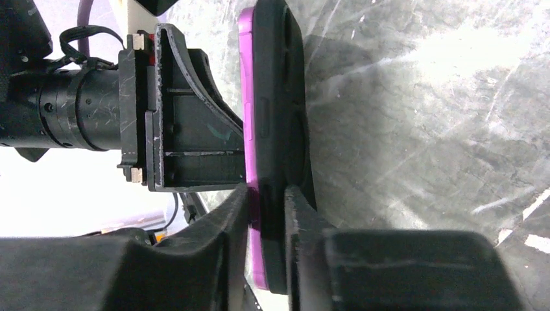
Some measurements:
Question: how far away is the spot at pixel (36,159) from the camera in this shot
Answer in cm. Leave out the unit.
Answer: 21.7

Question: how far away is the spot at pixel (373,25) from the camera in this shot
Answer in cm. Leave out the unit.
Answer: 14.4

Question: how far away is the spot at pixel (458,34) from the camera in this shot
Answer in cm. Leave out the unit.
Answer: 11.3

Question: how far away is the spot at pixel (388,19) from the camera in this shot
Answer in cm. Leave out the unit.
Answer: 13.7

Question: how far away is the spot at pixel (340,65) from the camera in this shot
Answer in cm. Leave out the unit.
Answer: 16.7

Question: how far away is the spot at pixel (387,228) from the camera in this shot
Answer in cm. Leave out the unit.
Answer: 15.7

